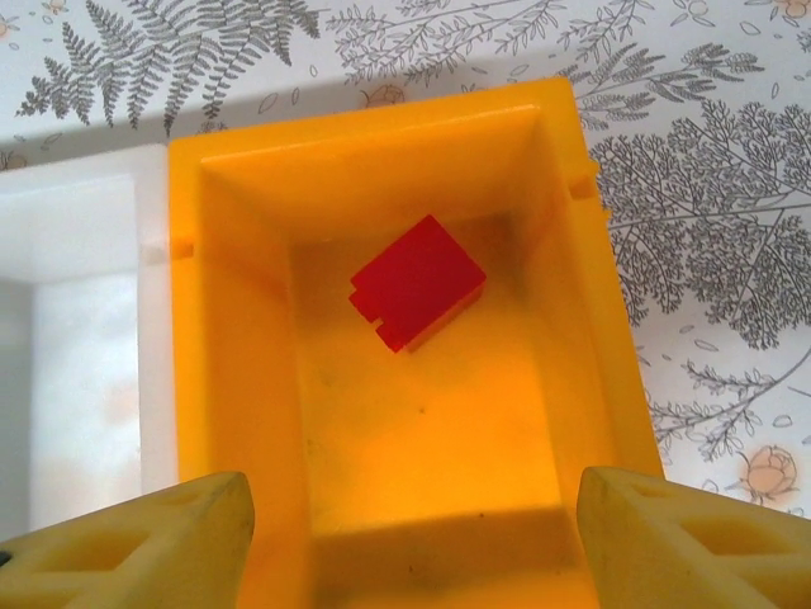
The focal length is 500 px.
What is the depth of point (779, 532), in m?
0.065
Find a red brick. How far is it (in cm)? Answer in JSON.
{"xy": [418, 282], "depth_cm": 17.7}
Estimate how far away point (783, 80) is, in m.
0.214
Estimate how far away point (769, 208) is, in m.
0.205
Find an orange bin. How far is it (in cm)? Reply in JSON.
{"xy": [606, 330], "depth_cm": 12.6}
